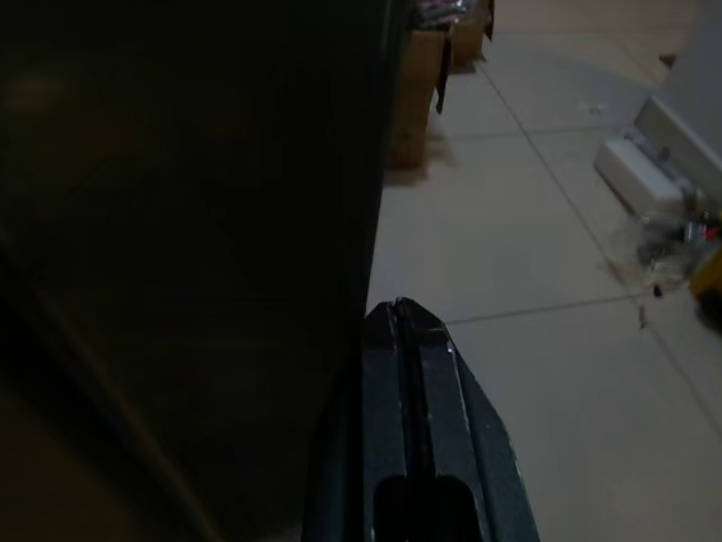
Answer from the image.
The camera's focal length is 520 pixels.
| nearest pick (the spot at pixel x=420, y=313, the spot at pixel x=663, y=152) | spot at pixel x=420, y=313 |
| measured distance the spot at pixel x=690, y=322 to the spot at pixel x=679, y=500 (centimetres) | 37.3 |
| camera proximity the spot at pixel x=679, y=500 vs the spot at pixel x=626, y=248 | spot at pixel x=679, y=500 |
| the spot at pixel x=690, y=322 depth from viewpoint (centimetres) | 102.6 |
